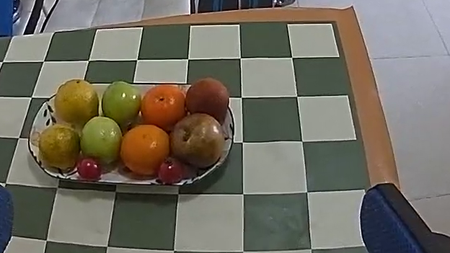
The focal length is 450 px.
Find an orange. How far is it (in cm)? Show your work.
Position in the image: (146, 143)
Edges: (132, 172), (155, 126)
Span in the image = √((155 - 132)² + (172 - 126)²) = 51 px
Actual span ≈ 6.3 cm
Distance = focal length × actual span / span in the image = 450 × 6.3 / 51 = 55.6 cm
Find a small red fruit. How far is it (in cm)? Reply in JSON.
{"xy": [170, 175], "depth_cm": 51.2}
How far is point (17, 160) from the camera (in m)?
0.590
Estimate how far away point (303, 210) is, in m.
0.507
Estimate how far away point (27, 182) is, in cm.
56.6
